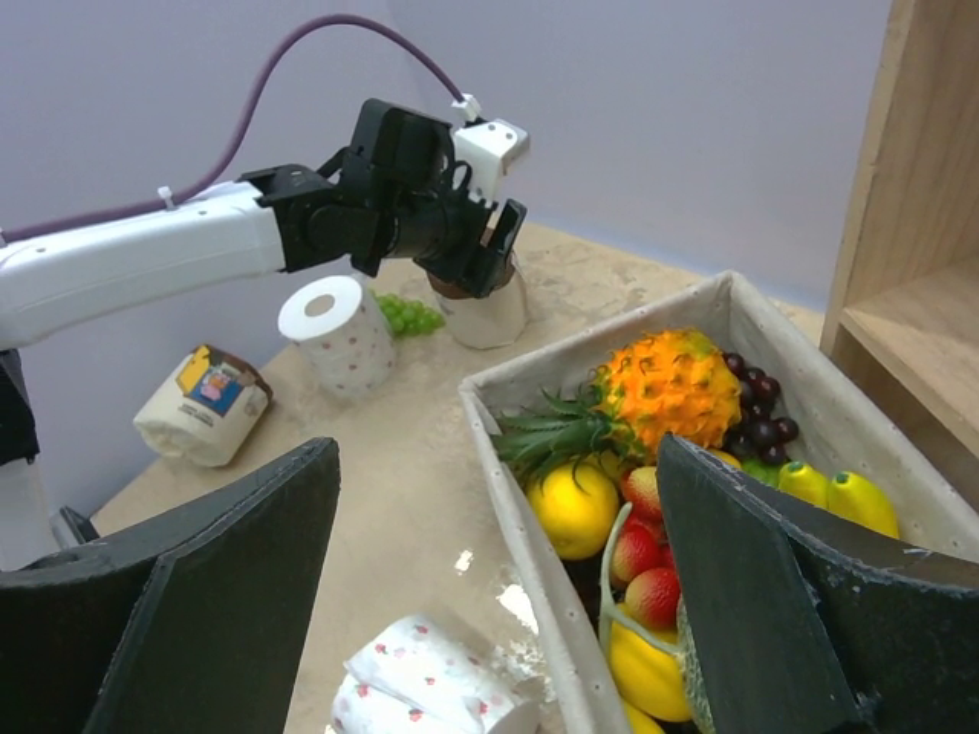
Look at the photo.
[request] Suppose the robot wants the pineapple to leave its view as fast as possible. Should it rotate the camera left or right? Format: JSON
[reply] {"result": "left"}
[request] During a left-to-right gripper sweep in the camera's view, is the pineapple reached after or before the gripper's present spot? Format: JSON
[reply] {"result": "after"}
